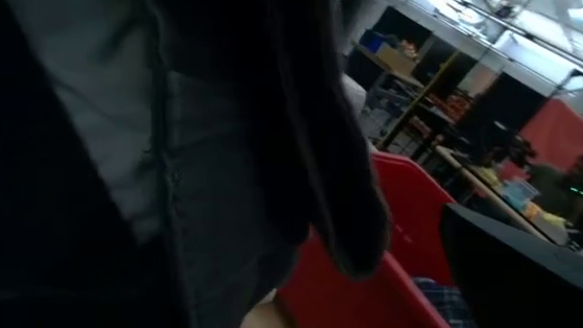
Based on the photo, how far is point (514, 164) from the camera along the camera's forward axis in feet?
8.677

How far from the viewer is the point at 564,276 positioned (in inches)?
2.36

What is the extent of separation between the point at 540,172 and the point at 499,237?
3.250 meters

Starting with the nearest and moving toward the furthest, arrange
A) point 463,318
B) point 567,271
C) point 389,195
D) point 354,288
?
1. point 567,271
2. point 354,288
3. point 463,318
4. point 389,195

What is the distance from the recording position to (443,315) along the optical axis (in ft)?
2.250

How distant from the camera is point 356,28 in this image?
411.3cm

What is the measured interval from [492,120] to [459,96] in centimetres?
32.8

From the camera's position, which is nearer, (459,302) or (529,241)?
(529,241)

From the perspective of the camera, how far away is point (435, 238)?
77.1 cm

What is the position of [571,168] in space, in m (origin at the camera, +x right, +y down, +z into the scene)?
(2.253, 0.039, 2.612)

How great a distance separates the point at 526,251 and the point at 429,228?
776mm

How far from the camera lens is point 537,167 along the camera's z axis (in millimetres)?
2656

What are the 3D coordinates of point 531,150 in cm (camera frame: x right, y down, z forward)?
(195.7, -10.6, 265.8)

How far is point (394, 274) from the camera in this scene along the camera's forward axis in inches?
15.59

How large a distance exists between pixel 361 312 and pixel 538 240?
0.403 metres

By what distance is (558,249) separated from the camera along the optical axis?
7.1 centimetres

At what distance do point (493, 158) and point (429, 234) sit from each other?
2294 millimetres

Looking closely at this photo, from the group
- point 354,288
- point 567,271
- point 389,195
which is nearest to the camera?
point 567,271

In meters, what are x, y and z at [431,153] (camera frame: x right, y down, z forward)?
(1.128, -0.088, 2.673)

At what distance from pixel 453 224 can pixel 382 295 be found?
356mm

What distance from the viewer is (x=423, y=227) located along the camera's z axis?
0.791 metres

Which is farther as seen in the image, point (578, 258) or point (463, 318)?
point (463, 318)

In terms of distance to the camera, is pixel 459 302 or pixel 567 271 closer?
pixel 567 271
